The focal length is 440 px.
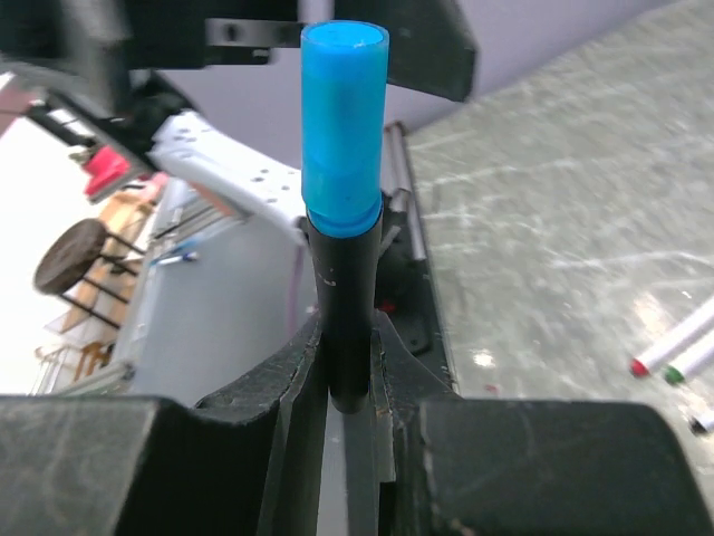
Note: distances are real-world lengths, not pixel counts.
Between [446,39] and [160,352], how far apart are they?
0.707 metres

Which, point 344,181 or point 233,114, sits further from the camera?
point 233,114

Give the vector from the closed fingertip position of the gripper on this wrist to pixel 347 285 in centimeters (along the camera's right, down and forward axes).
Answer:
(0.1, -1.4, -5.0)

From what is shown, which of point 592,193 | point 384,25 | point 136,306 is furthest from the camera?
point 136,306

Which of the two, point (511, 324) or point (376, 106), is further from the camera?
point (511, 324)

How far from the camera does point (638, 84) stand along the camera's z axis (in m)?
0.493

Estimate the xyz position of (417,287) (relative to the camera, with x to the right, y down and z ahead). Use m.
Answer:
(0.059, 0.024, 0.492)

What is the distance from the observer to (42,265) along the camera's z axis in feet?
5.357

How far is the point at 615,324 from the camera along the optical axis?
370mm

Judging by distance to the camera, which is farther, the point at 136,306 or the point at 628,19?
the point at 136,306

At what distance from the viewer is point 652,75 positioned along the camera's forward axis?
1.610 feet

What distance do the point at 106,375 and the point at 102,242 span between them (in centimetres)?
105.5

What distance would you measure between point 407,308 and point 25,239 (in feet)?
7.301

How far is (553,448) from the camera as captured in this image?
32mm

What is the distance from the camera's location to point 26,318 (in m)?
1.921

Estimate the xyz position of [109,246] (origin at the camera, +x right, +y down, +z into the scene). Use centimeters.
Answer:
(-104.1, -8.0, 177.3)

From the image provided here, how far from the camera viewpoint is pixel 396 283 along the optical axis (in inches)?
19.04

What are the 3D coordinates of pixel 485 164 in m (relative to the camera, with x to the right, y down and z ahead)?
(0.151, -0.127, 0.549)

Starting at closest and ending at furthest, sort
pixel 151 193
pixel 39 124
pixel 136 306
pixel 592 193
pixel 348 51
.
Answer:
pixel 348 51 → pixel 592 193 → pixel 136 306 → pixel 39 124 → pixel 151 193

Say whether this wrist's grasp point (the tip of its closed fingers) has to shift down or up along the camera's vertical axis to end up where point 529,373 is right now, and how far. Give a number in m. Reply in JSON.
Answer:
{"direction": "down", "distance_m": 0.077}

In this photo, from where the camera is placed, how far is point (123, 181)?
48.10 inches

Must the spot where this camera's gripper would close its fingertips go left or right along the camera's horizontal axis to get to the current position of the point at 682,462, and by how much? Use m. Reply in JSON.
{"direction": "right", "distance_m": 0.028}

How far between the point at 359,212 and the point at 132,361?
29.54 inches

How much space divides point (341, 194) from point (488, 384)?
35.8cm

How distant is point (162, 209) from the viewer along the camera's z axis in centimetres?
100.0

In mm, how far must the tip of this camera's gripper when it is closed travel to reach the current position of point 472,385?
292
